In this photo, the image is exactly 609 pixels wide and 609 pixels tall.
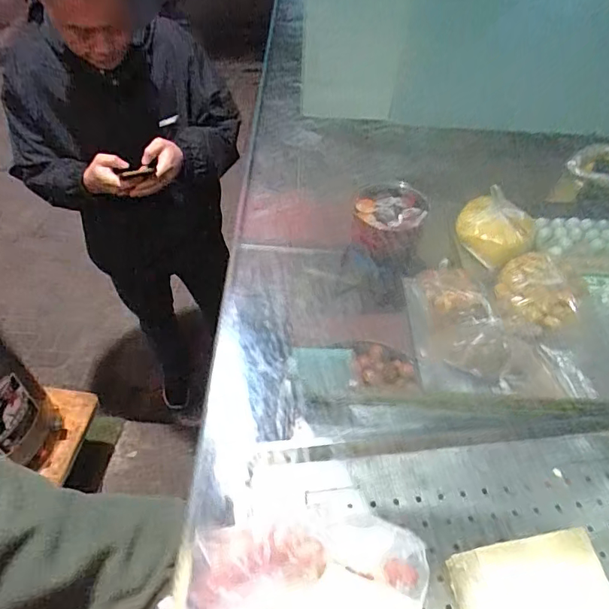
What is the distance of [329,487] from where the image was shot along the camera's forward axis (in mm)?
600

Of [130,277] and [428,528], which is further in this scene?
[130,277]

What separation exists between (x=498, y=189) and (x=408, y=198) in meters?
0.598

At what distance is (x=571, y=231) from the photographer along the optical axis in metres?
1.602

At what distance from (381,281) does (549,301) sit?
104.6 cm

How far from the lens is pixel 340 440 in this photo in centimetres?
62.4

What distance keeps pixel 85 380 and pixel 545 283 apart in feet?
6.128

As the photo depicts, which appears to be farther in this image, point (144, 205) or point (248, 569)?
point (144, 205)

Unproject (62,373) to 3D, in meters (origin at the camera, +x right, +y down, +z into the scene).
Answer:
(-1.070, 0.304, 2.145)

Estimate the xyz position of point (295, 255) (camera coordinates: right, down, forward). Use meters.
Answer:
(-0.039, -0.221, 2.178)

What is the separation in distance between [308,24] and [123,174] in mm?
793

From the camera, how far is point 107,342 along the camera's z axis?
7.147 ft

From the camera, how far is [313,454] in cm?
61.2

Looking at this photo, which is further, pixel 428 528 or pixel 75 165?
pixel 75 165

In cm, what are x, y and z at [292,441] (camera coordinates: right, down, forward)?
(-1.5, 17.1, 60.7)

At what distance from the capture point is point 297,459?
1.996 ft

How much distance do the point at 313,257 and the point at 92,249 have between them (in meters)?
1.042

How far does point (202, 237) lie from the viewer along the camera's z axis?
139.3cm

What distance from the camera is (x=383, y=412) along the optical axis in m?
0.682

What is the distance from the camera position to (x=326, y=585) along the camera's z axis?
0.357 meters

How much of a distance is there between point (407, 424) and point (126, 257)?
104.4cm

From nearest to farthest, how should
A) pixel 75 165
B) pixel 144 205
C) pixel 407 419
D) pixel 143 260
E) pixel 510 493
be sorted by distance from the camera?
pixel 510 493
pixel 407 419
pixel 75 165
pixel 144 205
pixel 143 260

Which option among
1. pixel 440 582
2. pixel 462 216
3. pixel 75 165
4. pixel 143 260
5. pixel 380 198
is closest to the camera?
pixel 440 582
